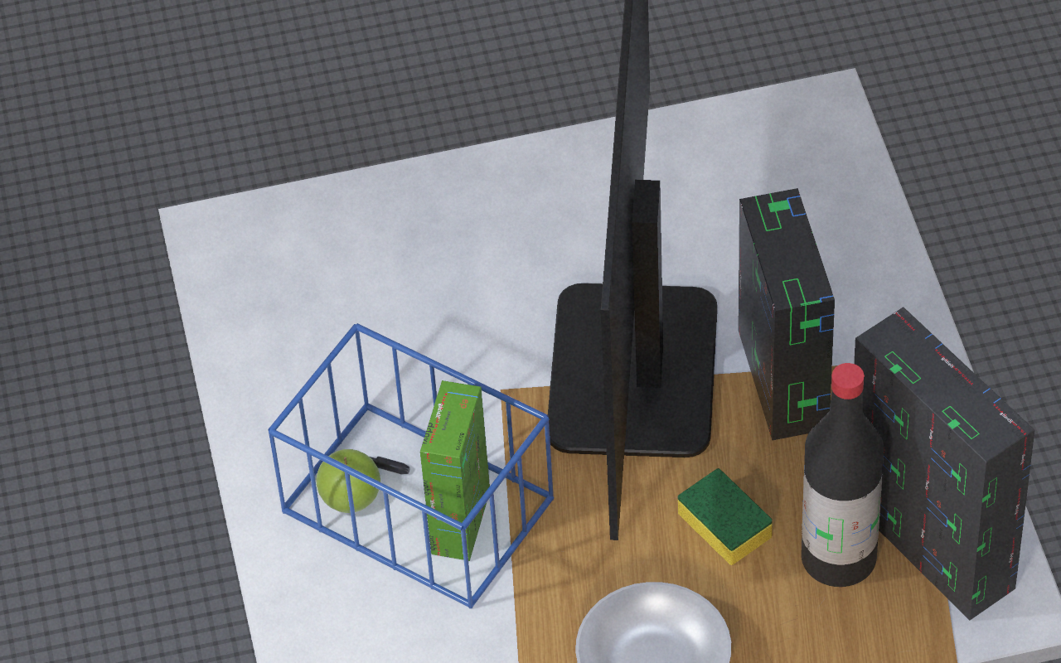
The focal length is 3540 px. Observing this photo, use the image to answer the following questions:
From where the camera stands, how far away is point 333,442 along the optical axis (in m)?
3.661

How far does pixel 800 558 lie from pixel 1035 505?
35.95 inches

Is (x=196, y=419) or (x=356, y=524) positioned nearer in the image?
(x=356, y=524)

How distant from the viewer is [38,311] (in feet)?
15.259

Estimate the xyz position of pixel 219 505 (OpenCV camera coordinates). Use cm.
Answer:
(-39.2, 21.8, 444.8)

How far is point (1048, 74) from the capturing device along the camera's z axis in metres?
4.832

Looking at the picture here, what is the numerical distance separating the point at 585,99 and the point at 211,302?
1164mm

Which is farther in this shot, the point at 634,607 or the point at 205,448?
the point at 205,448

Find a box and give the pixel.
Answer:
[946,462]

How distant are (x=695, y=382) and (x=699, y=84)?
1.228 m

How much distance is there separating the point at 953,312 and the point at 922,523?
1142 mm

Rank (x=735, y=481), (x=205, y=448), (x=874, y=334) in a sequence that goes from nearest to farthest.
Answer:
(x=874, y=334), (x=735, y=481), (x=205, y=448)

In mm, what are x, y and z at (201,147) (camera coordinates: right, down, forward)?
(-447, -251, 4814)

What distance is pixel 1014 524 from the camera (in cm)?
341.9

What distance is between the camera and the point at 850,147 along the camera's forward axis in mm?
3887

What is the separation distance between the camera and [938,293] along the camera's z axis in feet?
12.327

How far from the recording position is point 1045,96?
189.28 inches

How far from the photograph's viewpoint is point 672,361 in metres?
3.702
